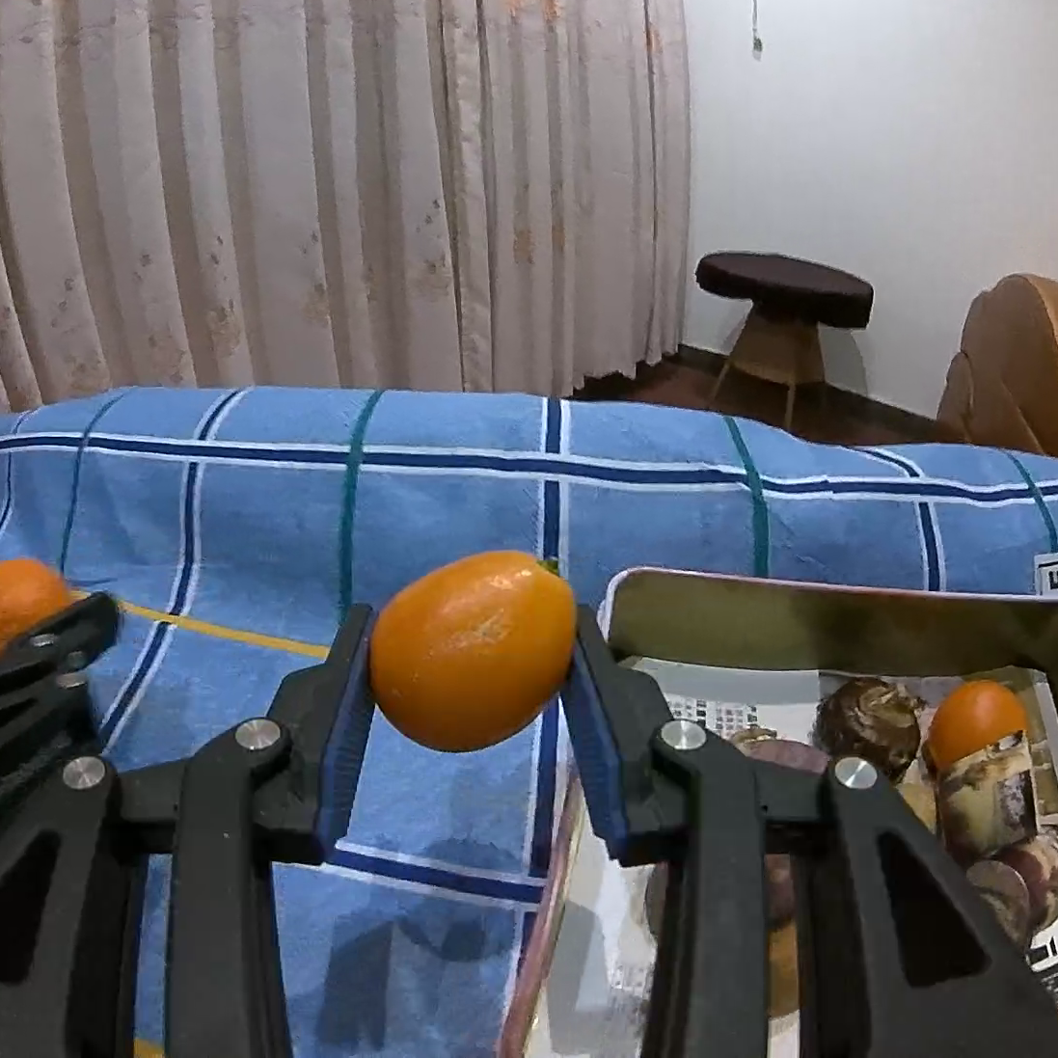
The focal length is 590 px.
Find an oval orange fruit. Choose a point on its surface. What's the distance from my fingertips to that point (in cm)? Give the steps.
Where the fingertips would meet: at (468, 631), depth ≈ 12.9 cm
Oval orange fruit: at (470, 650), depth ≈ 9.0 cm
Forward = object depth − fingertip depth = 9.0 − 12.9 = -3.9 cm
Right of the fingertips ≈ 0.0 cm
Down from the fingertips ≈ -0.8 cm
Total distance = √(forward² + right² + down²) = √((-3.9)² + 0.0² + (-0.8)²) = 4.0 cm
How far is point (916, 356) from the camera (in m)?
1.752
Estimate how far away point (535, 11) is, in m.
1.213
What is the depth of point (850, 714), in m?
0.141
